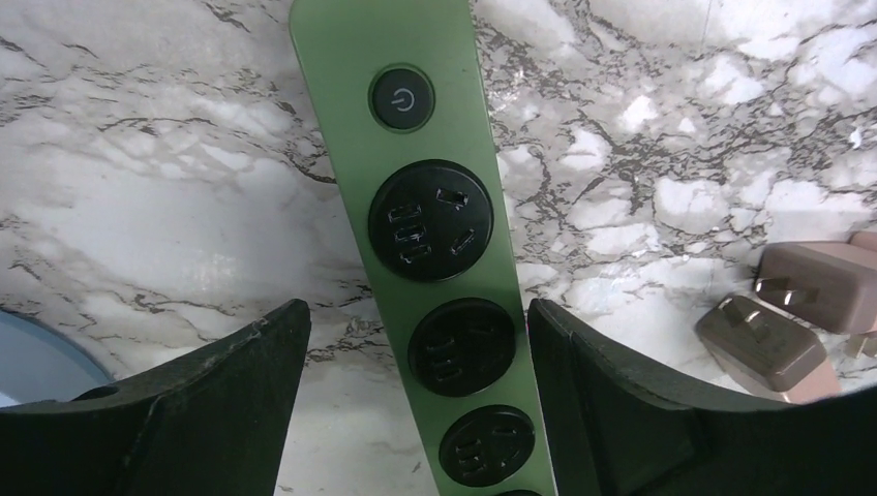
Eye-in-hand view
How far ahead of the fingertips, along the approach axis, is the green power strip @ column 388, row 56 in centimetres? Roughly is fine. Number only. 3
How far are the gripper fingertips from the round power button in centimetres? Roughly is fine. Number only. 7
